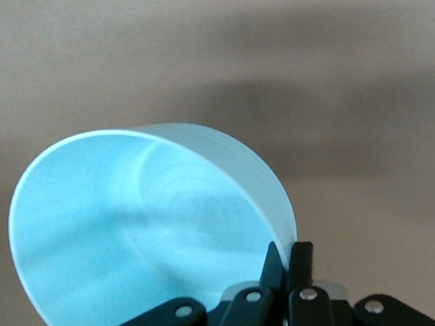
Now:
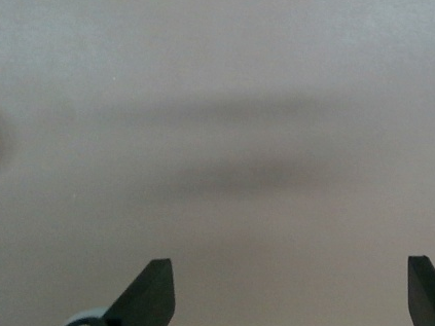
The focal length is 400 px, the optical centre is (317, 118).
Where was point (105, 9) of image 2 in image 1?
[76, 58]
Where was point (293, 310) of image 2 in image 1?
out of view
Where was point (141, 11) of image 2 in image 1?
[128, 61]
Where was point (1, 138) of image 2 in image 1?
out of view
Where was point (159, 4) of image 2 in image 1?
[154, 49]
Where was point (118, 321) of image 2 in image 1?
on the gripper
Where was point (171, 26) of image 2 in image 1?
[174, 84]
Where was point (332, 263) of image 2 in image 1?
out of view
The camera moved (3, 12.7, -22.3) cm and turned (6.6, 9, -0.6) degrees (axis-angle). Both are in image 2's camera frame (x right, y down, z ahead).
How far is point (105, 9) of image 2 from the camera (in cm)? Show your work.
In image 1: (76, 58)
Lens distortion: small
Corrected for the turn = (76, 58) rotated by (-6.6, -9, 0.6) degrees = (-15, 97)
Shift in x = -15 - 105 = -120 px
Pixels from centre = -15 - 317 = -332 px
Depth = (focal length * move right - pixels from centre * move ahead) / shift = (400 * 3 - (-332) * (-22.3)) / (-120) = (1200 - 7403.6) / (-120) = -6203.6 / (-120) = 51.7 cm
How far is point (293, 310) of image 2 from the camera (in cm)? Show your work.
In image 1: out of view, so can't triangulate
Estimated depth ~ 56.8 cm
